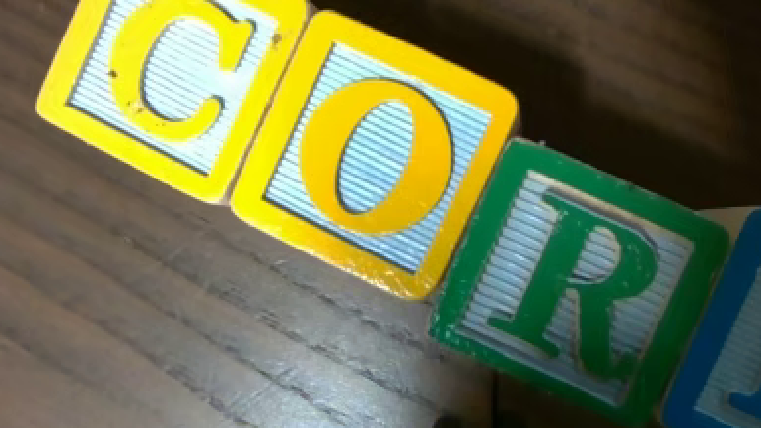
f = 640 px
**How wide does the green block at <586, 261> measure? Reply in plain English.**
Maybe 3.0 centimeters.

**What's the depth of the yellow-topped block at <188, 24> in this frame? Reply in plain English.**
It's 8.3 centimeters away.

